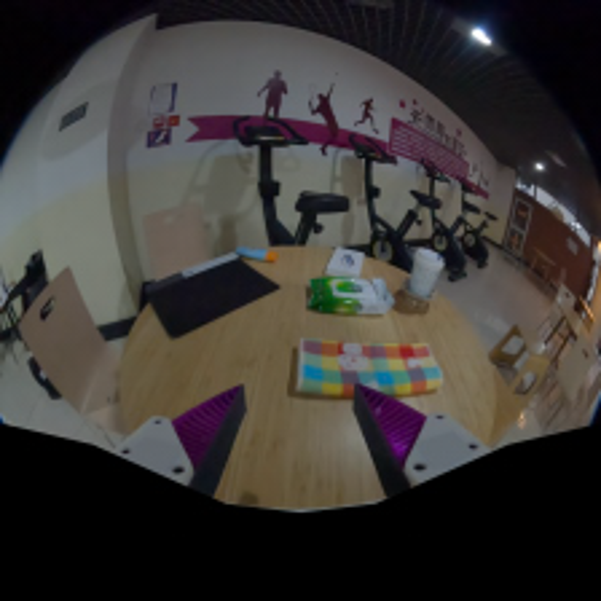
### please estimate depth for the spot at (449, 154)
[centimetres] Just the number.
285

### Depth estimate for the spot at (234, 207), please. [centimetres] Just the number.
195

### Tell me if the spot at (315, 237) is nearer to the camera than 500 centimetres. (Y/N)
Y.

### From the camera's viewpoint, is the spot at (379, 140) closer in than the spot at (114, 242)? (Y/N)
N.

